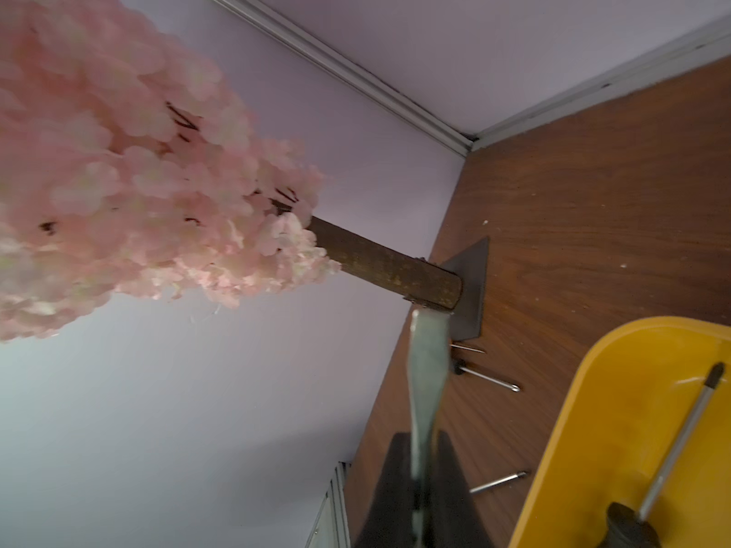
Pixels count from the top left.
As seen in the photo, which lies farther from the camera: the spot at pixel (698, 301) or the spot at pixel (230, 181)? the spot at pixel (230, 181)
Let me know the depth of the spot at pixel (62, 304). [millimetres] roughly 256mm
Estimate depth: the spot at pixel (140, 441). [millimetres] roughly 636mm
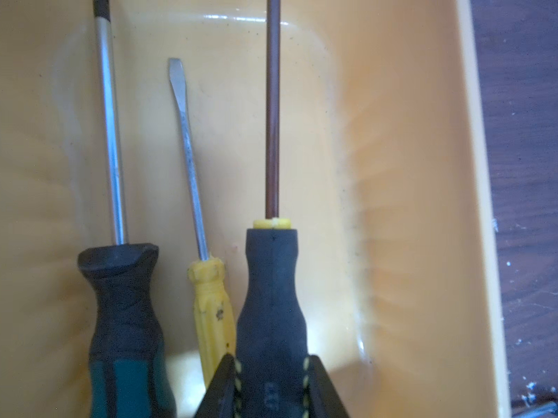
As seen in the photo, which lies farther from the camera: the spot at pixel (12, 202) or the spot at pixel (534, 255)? the spot at pixel (534, 255)
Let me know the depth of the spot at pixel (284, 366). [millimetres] roughly 68mm
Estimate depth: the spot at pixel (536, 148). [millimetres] roughly 190mm
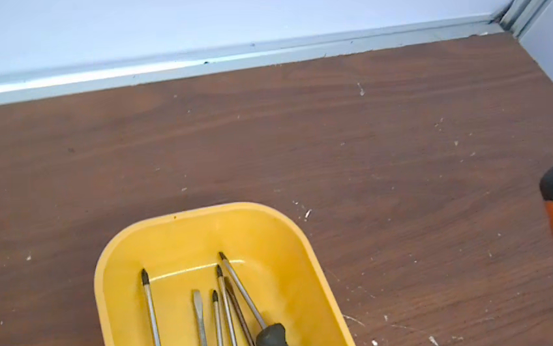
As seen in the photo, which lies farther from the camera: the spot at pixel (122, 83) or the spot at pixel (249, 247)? the spot at pixel (122, 83)
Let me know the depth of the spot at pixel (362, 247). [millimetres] roughly 449mm
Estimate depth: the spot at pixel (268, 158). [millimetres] roughly 486mm
